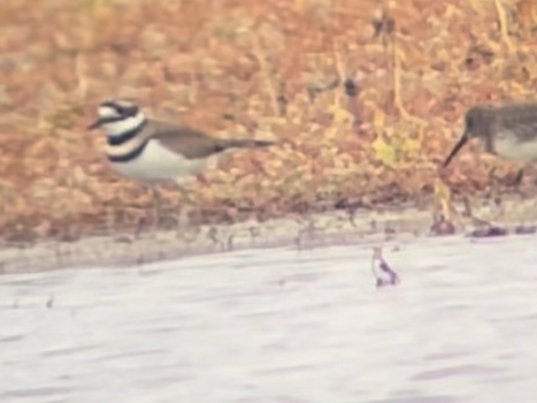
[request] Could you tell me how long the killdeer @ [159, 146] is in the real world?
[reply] 22 centimetres
